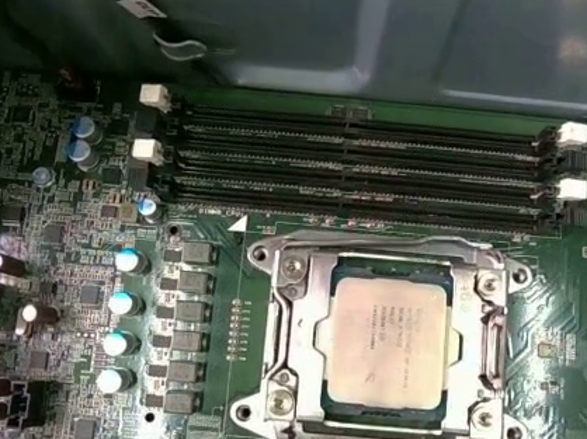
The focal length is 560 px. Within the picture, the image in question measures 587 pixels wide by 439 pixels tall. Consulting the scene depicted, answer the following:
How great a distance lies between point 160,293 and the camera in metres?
0.20

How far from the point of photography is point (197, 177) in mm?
209

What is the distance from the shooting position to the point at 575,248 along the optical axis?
0.643 feet

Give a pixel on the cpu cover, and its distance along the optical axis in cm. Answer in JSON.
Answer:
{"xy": [289, 345], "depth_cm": 18.8}

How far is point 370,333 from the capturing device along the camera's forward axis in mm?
185

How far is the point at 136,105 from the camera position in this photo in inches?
8.58

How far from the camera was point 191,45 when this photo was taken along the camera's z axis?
196mm

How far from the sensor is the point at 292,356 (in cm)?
18.7

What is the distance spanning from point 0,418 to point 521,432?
0.18 m

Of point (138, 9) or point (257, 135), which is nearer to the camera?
point (138, 9)

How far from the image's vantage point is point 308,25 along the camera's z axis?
183mm

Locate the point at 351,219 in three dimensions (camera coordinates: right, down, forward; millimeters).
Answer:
(21, 0, 202)

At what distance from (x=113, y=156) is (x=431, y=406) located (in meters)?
0.14

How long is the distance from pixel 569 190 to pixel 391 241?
0.207 ft

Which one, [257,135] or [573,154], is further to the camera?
[257,135]

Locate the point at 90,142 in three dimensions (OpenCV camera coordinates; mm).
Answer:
(-73, -28, 211)

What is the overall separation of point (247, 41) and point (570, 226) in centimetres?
13.3
